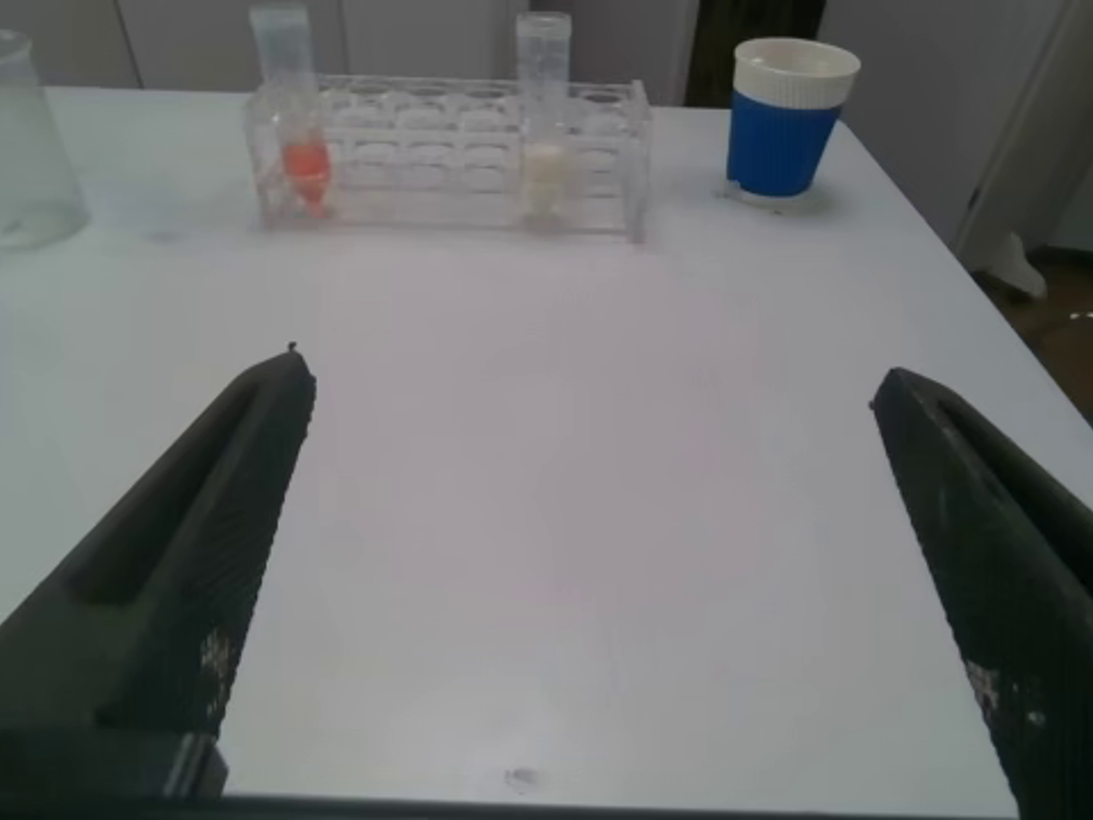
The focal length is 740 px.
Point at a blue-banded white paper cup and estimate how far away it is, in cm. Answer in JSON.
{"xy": [793, 71], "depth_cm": 47.7}
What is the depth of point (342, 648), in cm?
24.8
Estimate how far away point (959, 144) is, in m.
1.44
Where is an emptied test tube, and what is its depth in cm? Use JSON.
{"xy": [549, 87], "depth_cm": 42.6}
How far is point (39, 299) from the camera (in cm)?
40.3
